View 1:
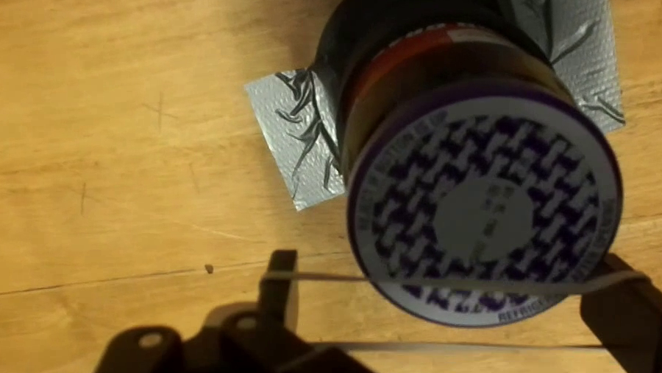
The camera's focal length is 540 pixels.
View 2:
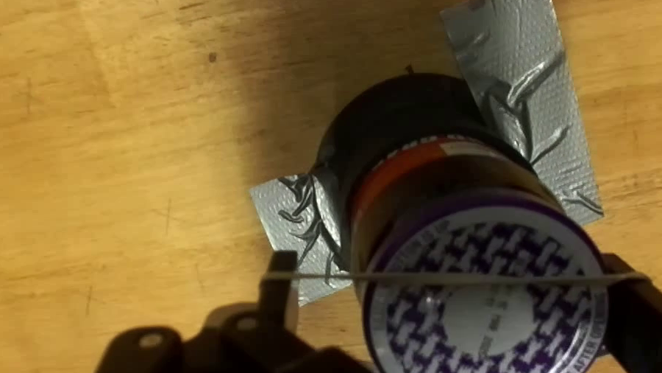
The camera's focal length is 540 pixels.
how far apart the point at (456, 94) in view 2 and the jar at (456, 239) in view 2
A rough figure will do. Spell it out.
One hundred twenty-three millimetres
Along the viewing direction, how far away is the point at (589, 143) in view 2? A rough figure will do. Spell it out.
Two hundred fifty-nine millimetres
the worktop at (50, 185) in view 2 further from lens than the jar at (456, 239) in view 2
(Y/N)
Y
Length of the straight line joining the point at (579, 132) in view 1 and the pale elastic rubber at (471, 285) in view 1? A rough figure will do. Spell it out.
Forty-six millimetres
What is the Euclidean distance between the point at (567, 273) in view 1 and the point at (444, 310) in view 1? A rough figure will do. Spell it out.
Thirty-three millimetres
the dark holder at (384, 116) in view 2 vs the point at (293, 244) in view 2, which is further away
The point at (293, 244) in view 2
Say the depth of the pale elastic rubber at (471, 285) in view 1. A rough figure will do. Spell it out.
One hundred thirty-six millimetres
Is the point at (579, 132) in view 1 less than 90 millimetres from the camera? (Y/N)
N
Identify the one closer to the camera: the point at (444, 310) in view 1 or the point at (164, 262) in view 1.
The point at (444, 310) in view 1
